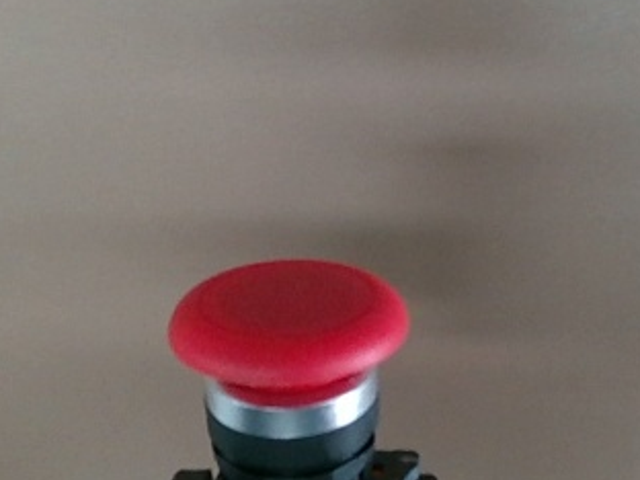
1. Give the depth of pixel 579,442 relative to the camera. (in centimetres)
35.5 cm
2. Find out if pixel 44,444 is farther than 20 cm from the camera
Yep
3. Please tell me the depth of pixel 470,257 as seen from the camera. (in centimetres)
33.3 cm
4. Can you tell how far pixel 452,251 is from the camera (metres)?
0.333 m
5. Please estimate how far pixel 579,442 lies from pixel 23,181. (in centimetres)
27.4 cm
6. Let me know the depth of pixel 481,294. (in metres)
0.338 m
